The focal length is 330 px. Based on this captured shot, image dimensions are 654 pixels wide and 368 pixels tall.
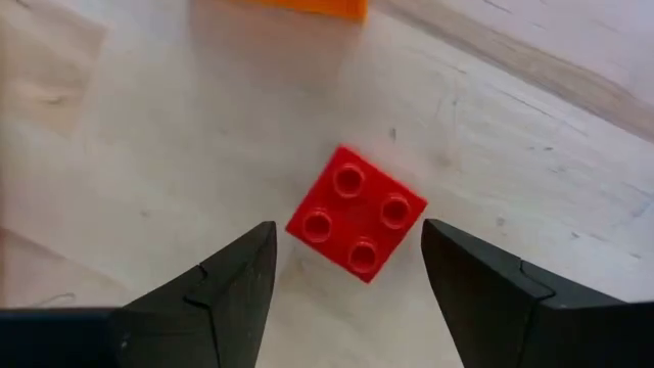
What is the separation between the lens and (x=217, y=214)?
0.125 meters

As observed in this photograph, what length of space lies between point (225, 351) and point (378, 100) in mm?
87

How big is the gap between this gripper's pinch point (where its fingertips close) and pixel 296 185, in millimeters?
30

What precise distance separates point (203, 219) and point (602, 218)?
142 millimetres

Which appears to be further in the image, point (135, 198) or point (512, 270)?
point (135, 198)

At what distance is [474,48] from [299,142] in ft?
0.219

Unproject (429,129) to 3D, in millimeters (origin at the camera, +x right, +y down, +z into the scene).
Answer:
(36, -18, 115)

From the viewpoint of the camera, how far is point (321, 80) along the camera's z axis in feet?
0.379

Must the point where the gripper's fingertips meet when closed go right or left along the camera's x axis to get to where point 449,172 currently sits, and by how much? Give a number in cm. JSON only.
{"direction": "right", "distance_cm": 3.2}

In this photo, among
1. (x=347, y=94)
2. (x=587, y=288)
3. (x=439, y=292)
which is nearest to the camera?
(x=587, y=288)

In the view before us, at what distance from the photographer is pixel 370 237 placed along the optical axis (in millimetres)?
102

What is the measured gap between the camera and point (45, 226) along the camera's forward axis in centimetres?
13.1

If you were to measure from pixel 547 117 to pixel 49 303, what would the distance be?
0.202 meters

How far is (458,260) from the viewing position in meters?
0.083

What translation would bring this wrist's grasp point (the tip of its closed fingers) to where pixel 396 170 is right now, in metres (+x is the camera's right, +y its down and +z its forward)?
(0.014, -0.023, 0.009)

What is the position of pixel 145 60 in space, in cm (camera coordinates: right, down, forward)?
(-6.5, -4.4, 11.9)

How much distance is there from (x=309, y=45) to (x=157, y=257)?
0.320 feet

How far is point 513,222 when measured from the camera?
0.117 metres

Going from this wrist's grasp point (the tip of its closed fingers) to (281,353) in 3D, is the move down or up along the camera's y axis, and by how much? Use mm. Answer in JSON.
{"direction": "down", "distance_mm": 48}

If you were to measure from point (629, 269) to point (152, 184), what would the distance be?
0.175 metres

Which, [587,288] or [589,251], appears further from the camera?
[589,251]

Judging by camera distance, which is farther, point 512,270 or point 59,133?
point 59,133

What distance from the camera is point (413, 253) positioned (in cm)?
12.1

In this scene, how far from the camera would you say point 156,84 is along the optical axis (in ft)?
0.394

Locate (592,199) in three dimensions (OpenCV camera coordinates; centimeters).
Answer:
(9.2, 0.6, 11.4)

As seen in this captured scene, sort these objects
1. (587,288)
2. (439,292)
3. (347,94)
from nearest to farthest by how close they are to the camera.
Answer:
1. (587,288)
2. (439,292)
3. (347,94)

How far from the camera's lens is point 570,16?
107 millimetres
